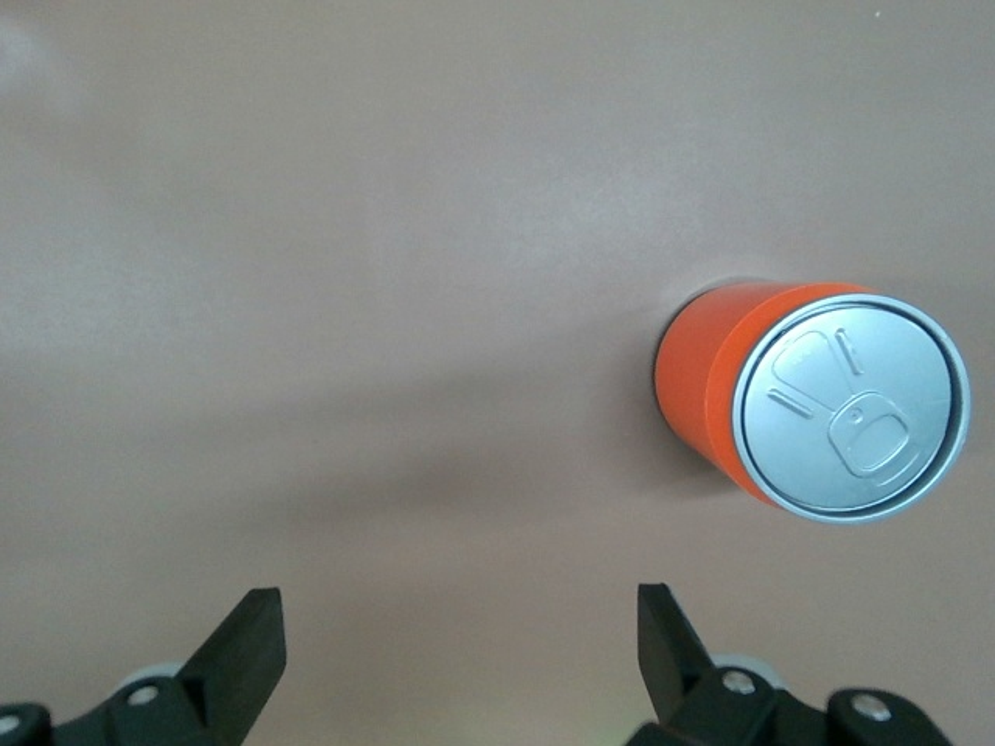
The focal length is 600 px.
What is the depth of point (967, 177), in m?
0.583
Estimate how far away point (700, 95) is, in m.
0.580
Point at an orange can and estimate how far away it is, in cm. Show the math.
Location: (824, 392)
Opposite edges: (812, 283), (812, 518)
Size in pixels = 518 - 283 = 235 px
Actual size ~ 16.9 cm
Depth = focal length * actual size / size in pixels = 600 * 16.9 / 235 = 43.1 cm
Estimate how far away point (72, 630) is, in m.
0.684
